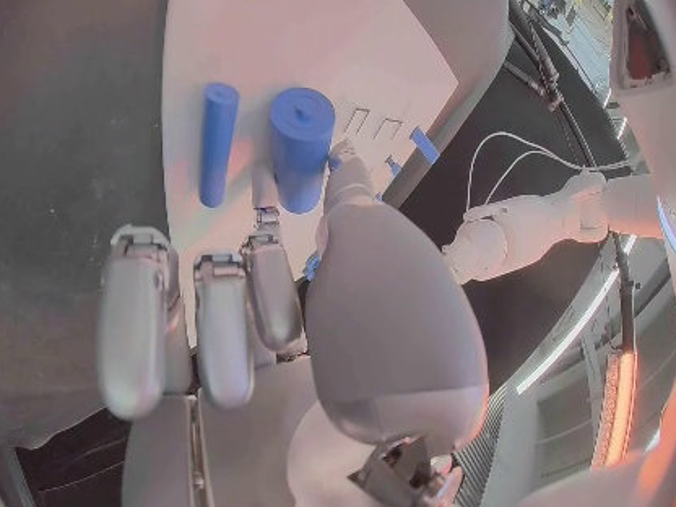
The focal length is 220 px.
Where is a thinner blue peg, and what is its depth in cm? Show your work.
Location: (216, 142)
Edges: (214, 207), (222, 84)
Span in the image = sqrt((222 - 214)**2 + (207 - 84)**2) = 123 px
True span ~ 4.8 cm
Depth = focal length * true span / span in the image = 220 * 4.8 / 123 = 8.6 cm
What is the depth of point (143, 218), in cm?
10.1
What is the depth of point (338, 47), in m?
0.105
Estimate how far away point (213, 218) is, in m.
0.138
